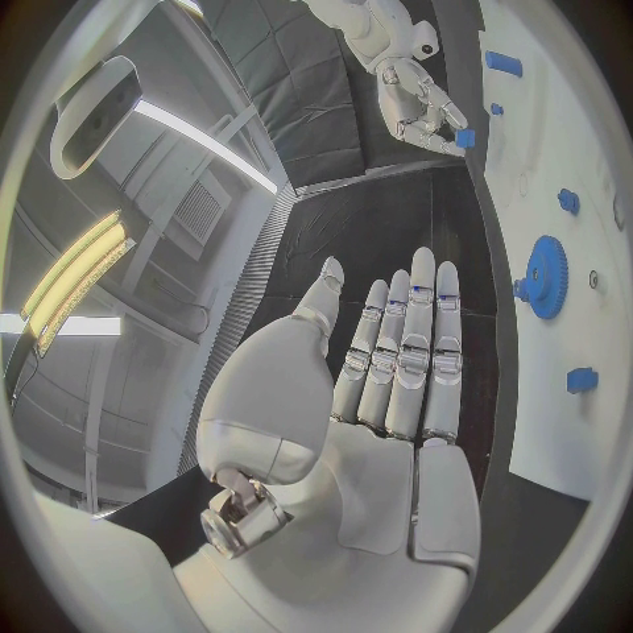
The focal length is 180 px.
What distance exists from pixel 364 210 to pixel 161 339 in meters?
2.035

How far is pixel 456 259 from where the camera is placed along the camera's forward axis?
2.030 feet

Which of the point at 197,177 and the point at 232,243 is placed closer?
the point at 197,177

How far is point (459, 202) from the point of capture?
66.7cm

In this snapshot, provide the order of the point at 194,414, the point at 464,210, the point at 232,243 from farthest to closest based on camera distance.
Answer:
the point at 232,243
the point at 194,414
the point at 464,210

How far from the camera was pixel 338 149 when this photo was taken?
1.030 m

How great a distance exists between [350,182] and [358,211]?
0.318 meters

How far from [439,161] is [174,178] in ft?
7.267

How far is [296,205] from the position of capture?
145.2 centimetres

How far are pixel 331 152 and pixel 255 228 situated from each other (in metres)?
1.212

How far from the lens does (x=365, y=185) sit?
108.0 cm

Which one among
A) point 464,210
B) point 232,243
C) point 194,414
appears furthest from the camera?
point 232,243

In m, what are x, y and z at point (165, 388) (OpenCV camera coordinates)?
(-1.561, 0.557, 1.370)

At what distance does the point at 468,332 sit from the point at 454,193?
63.1 cm

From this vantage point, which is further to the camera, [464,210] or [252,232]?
[252,232]

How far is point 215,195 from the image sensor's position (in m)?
1.658

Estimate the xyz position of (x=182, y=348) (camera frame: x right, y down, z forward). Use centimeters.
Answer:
(-144.0, 24.2, 155.5)

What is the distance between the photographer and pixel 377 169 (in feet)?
3.598

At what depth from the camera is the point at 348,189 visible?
115.7 centimetres

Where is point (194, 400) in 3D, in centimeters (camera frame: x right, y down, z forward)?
(-120.2, 62.0, 141.3)

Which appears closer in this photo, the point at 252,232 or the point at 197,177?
the point at 197,177

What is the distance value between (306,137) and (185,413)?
7.181ft

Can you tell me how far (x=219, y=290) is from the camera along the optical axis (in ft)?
5.554
